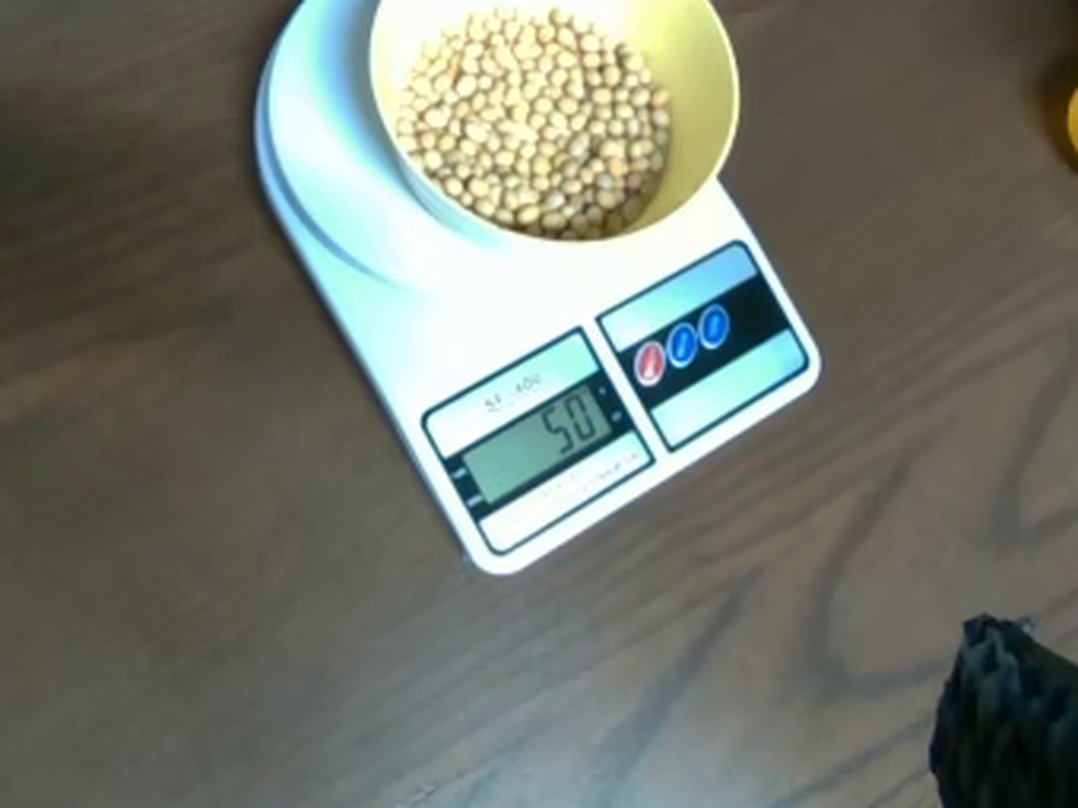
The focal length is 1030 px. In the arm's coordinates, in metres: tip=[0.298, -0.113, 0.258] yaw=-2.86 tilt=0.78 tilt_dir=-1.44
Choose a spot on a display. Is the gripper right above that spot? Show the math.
Display: at (562, 429)
Where the gripper would land: (347, 674)
Offset right in the picture ≈ 0.071 m
Offset up in the picture ≈ 0.083 m
Picture right, in the arm's axes = (cos(yaw), sin(yaw)) = (cos(-2.86), sin(-2.86)) = (-0.961, -0.278)
Picture up, in the arm's axes = (-sin(yaw), cos(yaw)) = (0.278, -0.961)
Move = offset right × picture right + offset up × picture up = 0.071 × (-0.961, -0.278) + 0.083 × (0.278, -0.961) = (-0.045, -0.100) m
New position = tip + move = (0.298, -0.113) + (-0.045, -0.100) = (0.253, -0.213) m
Length of the move = √((-0.045)² + (-0.100)²) = 0.110 m
Lined up (within 0.02 m)? 0.110 ≥ 0.02, so no
